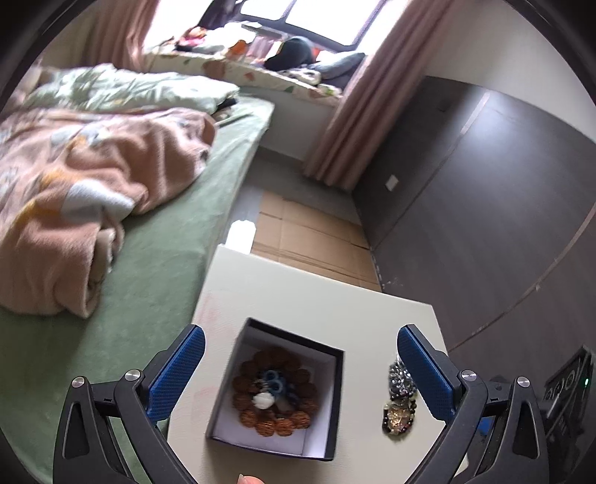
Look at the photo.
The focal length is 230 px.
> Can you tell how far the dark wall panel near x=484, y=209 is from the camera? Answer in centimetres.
63.9 centimetres
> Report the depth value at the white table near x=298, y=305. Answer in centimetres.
30.7 centimetres
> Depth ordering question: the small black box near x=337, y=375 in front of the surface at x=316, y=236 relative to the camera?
yes
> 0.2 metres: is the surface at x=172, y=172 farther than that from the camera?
yes
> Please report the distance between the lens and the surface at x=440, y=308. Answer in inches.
29.4 inches
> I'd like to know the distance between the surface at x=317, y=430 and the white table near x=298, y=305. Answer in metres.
0.168 metres
